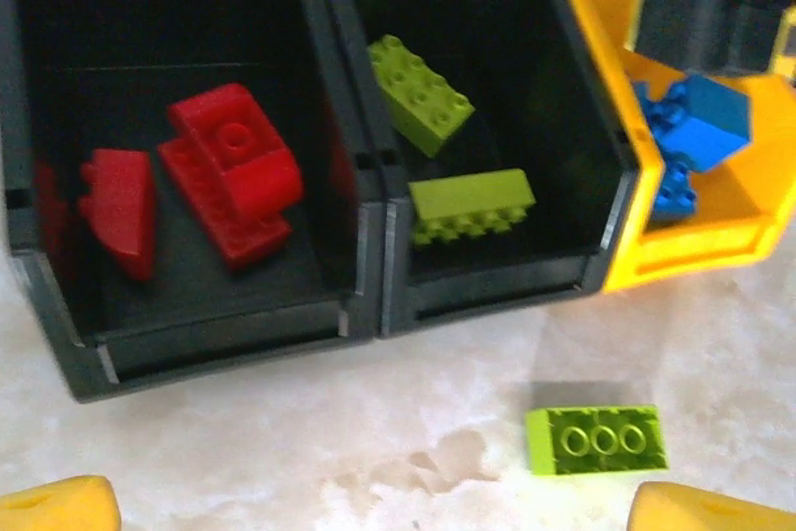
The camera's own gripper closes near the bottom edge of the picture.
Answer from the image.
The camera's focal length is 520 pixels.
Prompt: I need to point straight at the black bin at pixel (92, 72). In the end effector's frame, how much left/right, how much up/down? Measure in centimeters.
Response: Shift 14.1 centimeters left and 7.1 centimeters up.

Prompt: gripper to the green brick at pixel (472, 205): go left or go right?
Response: The answer is right.

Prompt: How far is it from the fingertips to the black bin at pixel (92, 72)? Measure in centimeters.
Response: 26.3 centimeters away.

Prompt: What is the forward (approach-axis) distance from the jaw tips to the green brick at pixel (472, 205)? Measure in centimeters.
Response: About 17.7 centimeters.

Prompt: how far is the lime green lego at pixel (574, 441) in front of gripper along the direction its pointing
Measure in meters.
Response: 0.126 meters from the fingertips.

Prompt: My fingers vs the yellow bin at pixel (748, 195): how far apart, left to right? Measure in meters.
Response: From here, 0.213 meters right.

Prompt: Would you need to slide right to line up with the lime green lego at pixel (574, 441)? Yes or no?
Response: Yes.

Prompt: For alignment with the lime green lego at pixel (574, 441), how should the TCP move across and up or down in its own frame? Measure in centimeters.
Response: It's 9.6 centimeters right and 8.8 centimeters down.

